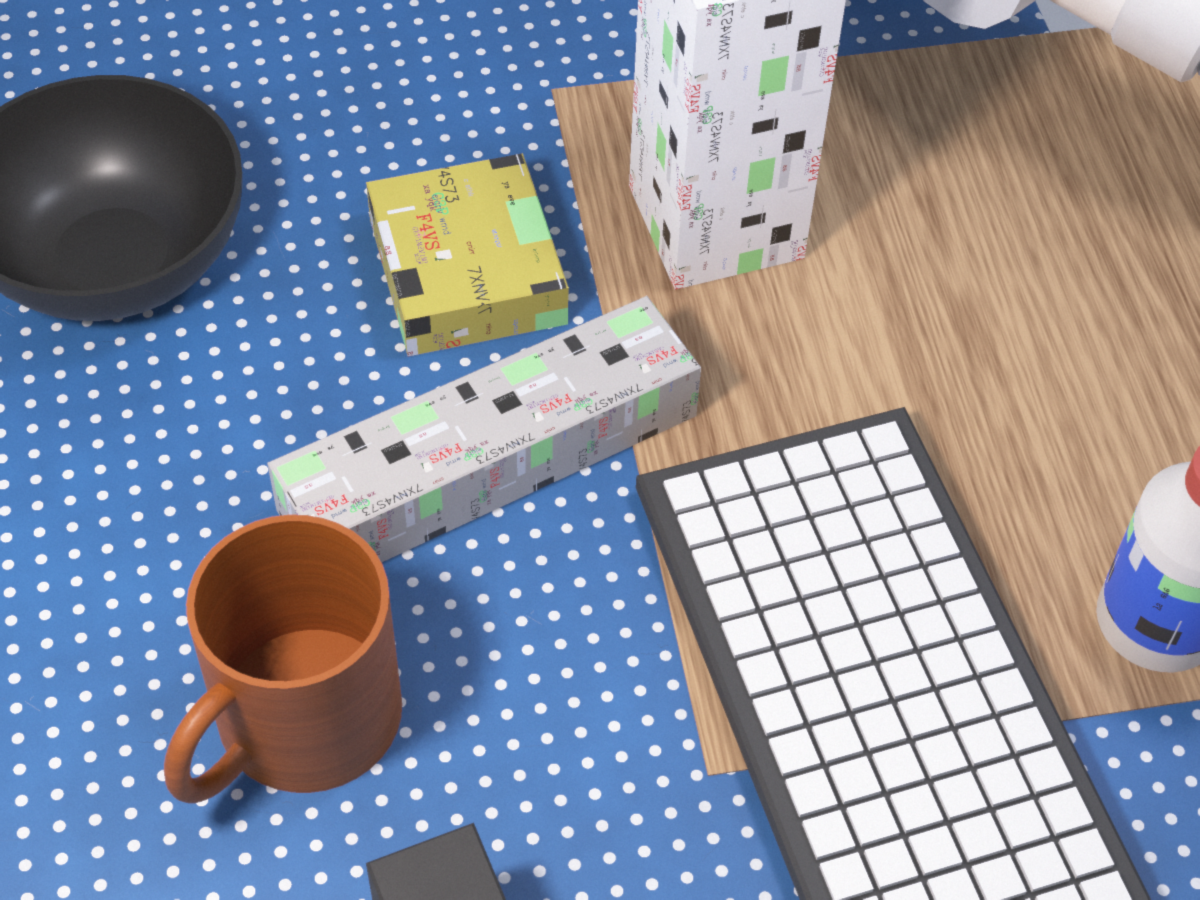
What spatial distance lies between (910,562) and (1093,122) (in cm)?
30.5

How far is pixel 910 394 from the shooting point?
96.6 centimetres

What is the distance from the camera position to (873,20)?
43.70 inches

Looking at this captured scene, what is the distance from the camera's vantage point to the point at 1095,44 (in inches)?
43.37

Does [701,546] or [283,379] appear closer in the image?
[701,546]

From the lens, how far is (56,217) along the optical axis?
1.011 meters

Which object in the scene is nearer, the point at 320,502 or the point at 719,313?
the point at 320,502

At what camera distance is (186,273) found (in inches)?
37.04

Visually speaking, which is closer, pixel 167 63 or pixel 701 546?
pixel 701 546

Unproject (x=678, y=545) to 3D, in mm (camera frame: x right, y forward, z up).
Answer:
(34, 899, -42)

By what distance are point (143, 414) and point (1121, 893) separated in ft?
1.569

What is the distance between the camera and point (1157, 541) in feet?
2.706

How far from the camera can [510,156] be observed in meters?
1.008

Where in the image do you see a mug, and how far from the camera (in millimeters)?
[289,630], 881 millimeters

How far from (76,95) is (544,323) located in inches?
10.05

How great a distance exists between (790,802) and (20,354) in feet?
1.376

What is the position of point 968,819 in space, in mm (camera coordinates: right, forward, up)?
(147, 825, -148)

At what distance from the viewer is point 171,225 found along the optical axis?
3.315 feet
